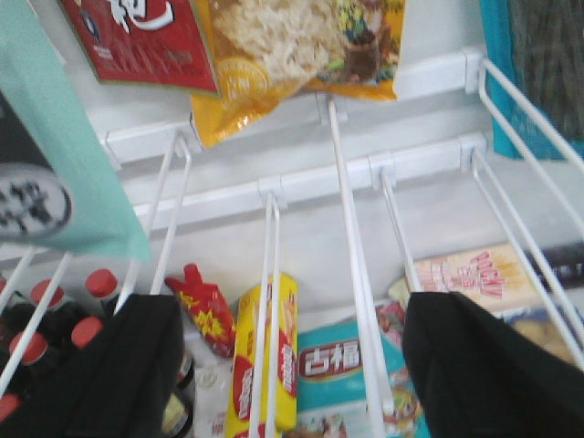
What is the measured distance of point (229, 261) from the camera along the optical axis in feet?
1.991

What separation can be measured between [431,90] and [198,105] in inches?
8.44

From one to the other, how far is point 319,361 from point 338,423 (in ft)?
0.271

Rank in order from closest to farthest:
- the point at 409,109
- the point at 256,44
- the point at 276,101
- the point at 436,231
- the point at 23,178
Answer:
the point at 23,178, the point at 256,44, the point at 276,101, the point at 409,109, the point at 436,231

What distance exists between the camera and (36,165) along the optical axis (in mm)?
148

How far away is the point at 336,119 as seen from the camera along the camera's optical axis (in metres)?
0.395

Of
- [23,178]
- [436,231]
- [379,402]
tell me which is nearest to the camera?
[23,178]

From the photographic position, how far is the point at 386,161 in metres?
0.476

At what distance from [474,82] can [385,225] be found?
0.217 metres

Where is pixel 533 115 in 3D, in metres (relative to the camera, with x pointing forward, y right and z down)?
(0.318, 0.172, -0.063)

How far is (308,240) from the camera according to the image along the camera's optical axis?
0.587 metres

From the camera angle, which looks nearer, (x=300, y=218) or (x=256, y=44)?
(x=256, y=44)

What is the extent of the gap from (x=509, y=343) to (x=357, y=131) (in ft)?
1.318

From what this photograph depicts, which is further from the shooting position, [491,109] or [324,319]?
[324,319]

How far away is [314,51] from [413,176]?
20.7 cm

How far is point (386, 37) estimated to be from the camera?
0.361 metres

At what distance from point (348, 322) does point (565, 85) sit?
0.387 metres

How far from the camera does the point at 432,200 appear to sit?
551mm

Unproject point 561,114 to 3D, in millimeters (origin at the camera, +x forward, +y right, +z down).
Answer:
(371, 223, -74)

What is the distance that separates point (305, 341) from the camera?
59.1 centimetres

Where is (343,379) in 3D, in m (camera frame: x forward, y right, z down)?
(0.543, 0.065, 0.211)

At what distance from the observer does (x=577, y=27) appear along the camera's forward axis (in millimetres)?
321

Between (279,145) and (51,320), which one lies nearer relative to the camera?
(279,145)
